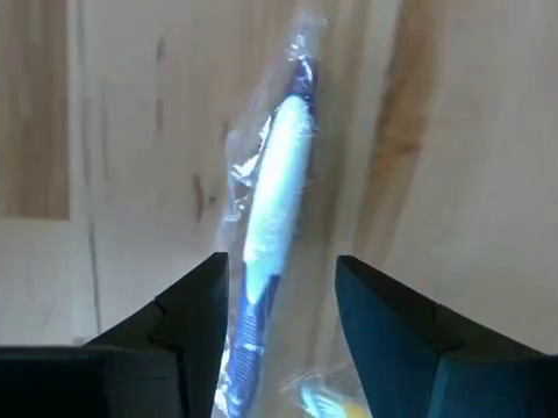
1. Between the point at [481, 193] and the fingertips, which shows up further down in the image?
The fingertips are further down in the image.
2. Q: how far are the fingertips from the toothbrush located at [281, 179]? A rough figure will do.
The toothbrush located at [281, 179] lies roughly 3 centimeters from the fingertips.
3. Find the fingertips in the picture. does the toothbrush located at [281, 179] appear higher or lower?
In the picture, the toothbrush located at [281, 179] appears higher than the fingertips.
